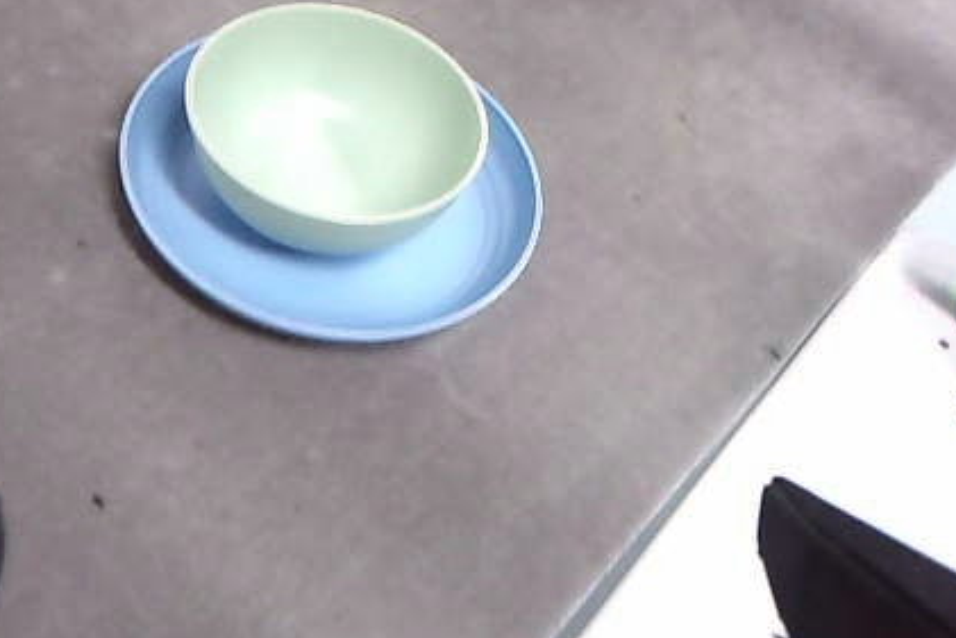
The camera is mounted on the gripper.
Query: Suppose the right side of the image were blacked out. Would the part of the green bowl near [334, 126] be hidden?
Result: No
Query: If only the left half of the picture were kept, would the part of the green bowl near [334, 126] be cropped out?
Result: No
